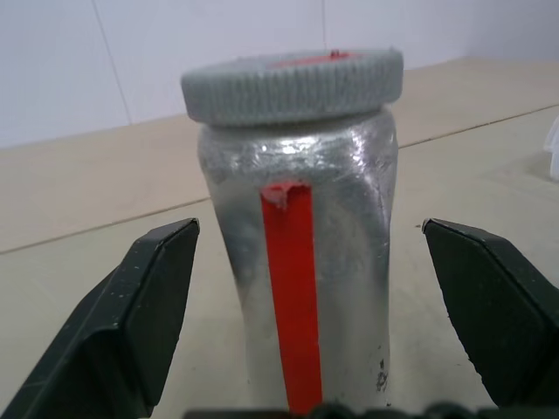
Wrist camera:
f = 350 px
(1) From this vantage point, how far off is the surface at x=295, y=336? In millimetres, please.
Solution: About 72 millimetres from the camera.
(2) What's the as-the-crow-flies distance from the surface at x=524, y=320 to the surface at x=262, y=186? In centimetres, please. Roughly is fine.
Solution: About 5 centimetres.
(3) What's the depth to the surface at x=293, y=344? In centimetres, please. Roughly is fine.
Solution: 7 centimetres, roughly.
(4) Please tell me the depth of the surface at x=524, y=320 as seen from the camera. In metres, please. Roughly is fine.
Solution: Around 0.06 metres.
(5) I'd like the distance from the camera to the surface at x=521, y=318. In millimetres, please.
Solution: Its depth is about 62 millimetres.
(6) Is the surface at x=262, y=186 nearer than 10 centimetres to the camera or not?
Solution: yes
